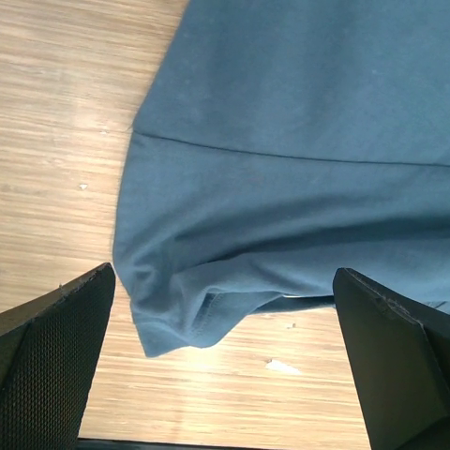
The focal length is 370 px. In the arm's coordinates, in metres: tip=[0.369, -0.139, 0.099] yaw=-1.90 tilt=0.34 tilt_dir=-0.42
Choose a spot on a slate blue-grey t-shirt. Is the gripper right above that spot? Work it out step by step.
Slate blue-grey t-shirt: at (316, 136)
Spot straight below the gripper: (223, 184)
Offset right in the image ≈ 0.052 m
Offset up in the image ≈ 0.029 m
Image right, in the arm's axes = (cos(yaw), sin(yaw)) = (cos(-1.90), sin(-1.90)) = (-0.323, -0.946)
Image up, in the arm's axes = (-sin(yaw), cos(yaw)) = (0.946, -0.323)
Move = offset right × image right + offset up × image up = 0.052 × (-0.323, -0.946) + 0.029 × (0.946, -0.323) = (0.011, -0.059) m
Goal = tip + move = (0.369, -0.139) + (0.011, -0.059) = (0.380, -0.198) m
Length of the move = √(0.011² + (-0.059)²) = 0.060 m
Lined up (within 0.02 m)? 0.060 ≥ 0.02, so no
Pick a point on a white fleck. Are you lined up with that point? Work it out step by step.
White fleck: at (275, 365)
Spot straight below the gripper: (223, 184)
Offset right in the image ≈ 0.043 m
Offset up in the image ≈ -0.175 m
Image right, in the arm's axes = (cos(yaw), sin(yaw)) = (cos(-1.90), sin(-1.90)) = (-0.323, -0.946)
Image up, in the arm's axes = (-sin(yaw), cos(yaw)) = (0.946, -0.323)
Move = offset right × image right + offset up × image up = 0.043 × (-0.323, -0.946) + (-0.175) × (0.946, -0.323) = (-0.179, 0.016) m
Goal = tip + move = (0.369, -0.139) + (-0.179, 0.016) = (0.190, -0.123) m
Length of the move = √((-0.179)² + 0.016²) = 0.180 m
Lined up (within 0.02 m)? 0.180 ≥ 0.02, so no
